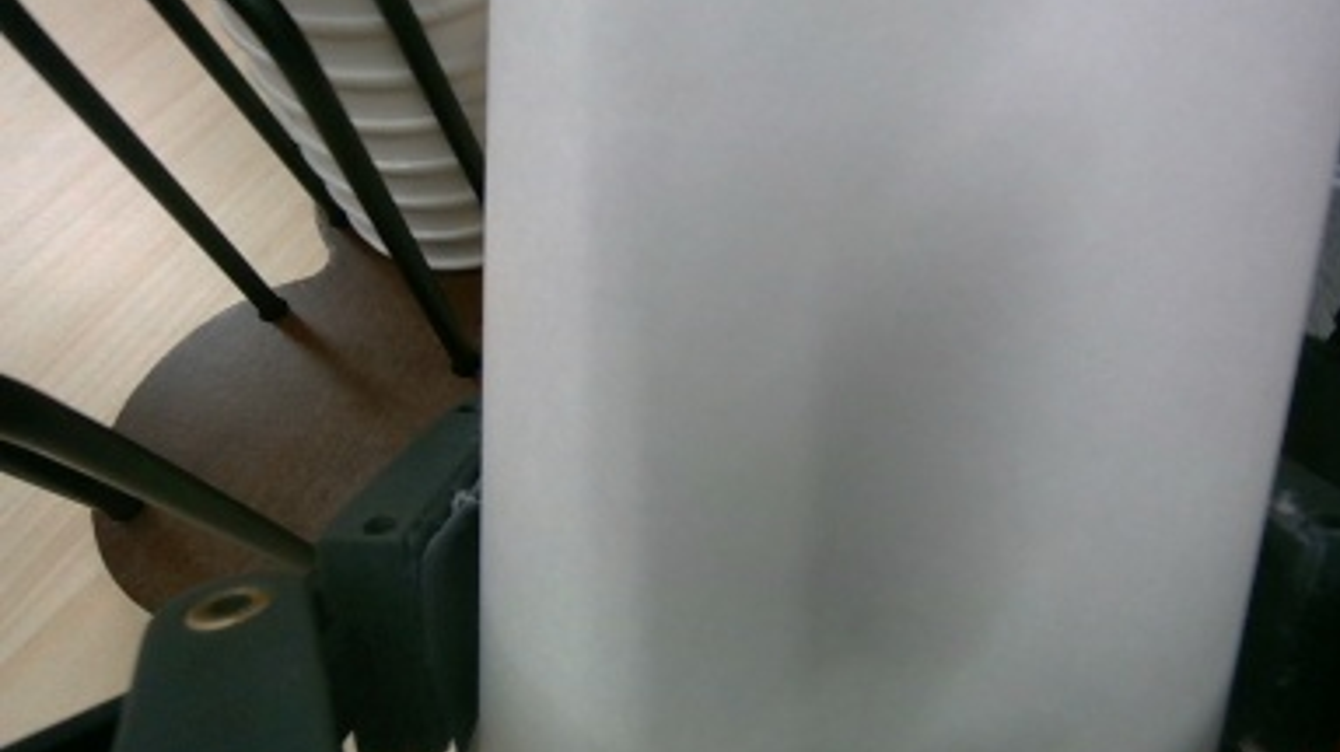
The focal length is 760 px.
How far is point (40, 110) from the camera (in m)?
0.283
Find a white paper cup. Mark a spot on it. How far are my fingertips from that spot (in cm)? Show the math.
Where the fingertips would meet: pixel (807, 428), depth ≈ 11.4 cm
White paper cup: pixel (911, 379), depth ≈ 5.2 cm
Ahead = object depth − fingertip depth = 5.2 − 11.4 = -6.2 cm
Right of the fingertips ≈ 0.2 cm
Down from the fingertips ≈ -0.7 cm
Straight-line distance = √(ahead² + right² + down²) = √((-6.2)² + 0.2² + (-0.7)²) = 6.2 cm
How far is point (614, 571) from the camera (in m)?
0.056
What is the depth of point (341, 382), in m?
0.213
